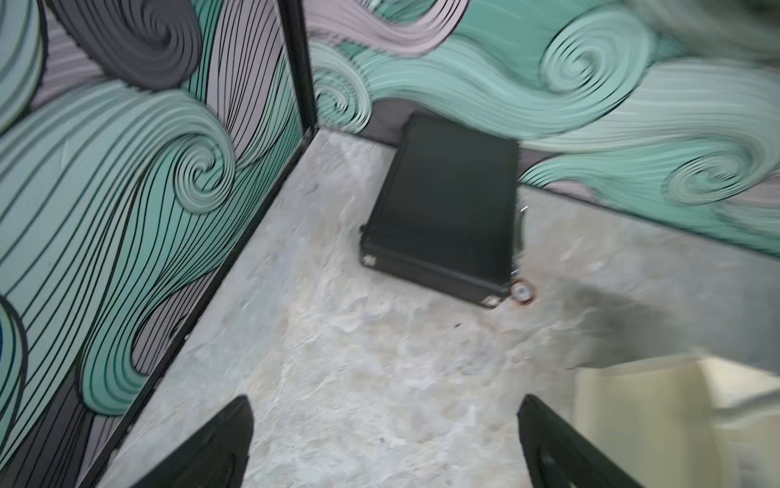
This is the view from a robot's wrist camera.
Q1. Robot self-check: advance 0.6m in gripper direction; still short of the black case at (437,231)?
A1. no

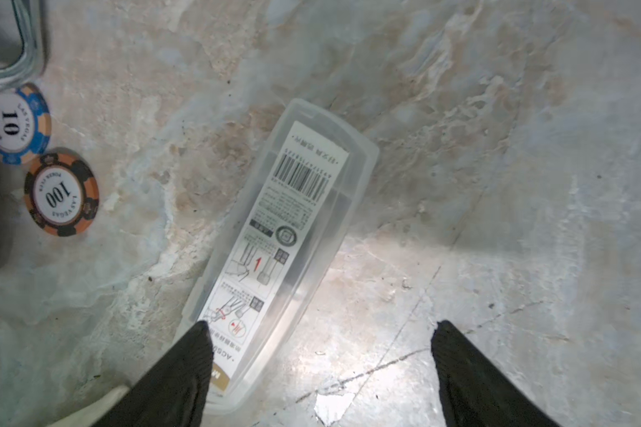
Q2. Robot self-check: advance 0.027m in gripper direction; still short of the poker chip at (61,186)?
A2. yes

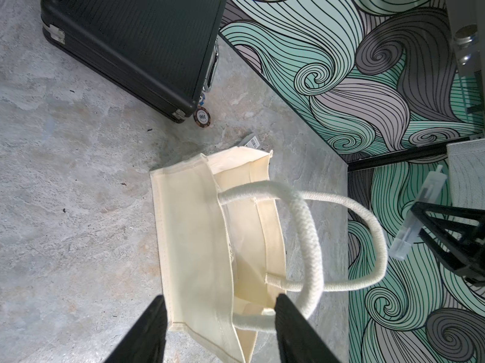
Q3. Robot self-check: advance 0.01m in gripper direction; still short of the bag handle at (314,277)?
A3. yes

